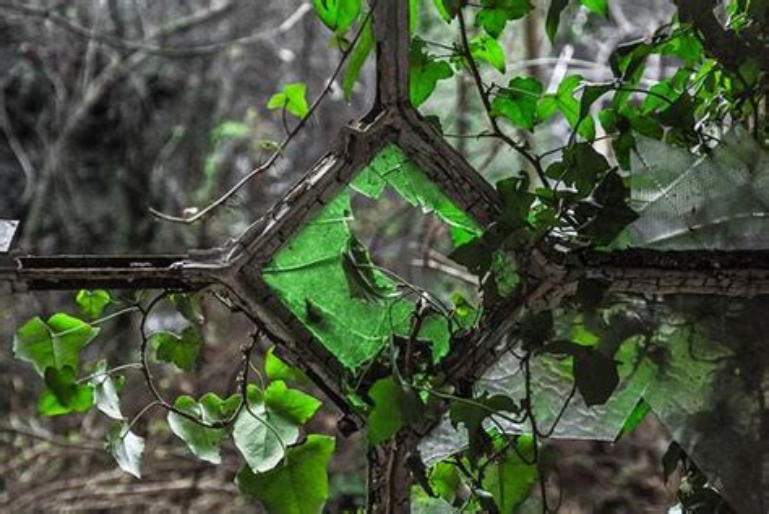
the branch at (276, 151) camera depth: 1.079 m
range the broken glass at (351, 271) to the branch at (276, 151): 0.134 m
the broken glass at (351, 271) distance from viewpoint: 0.991 m
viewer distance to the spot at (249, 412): 1.019 m
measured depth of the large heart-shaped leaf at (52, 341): 1.022 m
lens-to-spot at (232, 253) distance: 0.973 m
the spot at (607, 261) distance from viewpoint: 1.012 m
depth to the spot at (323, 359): 0.998 m
